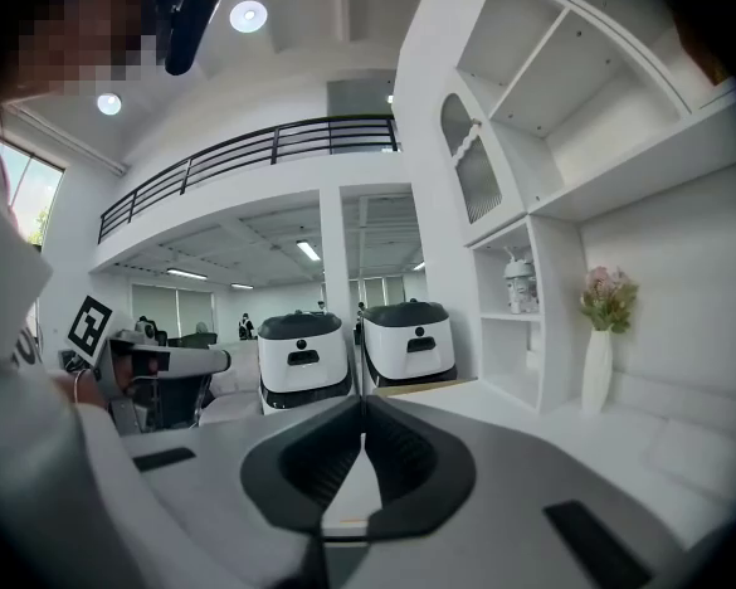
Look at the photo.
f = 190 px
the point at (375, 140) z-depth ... 2.11 meters
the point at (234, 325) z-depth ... 5.89 meters
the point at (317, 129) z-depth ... 2.06 meters
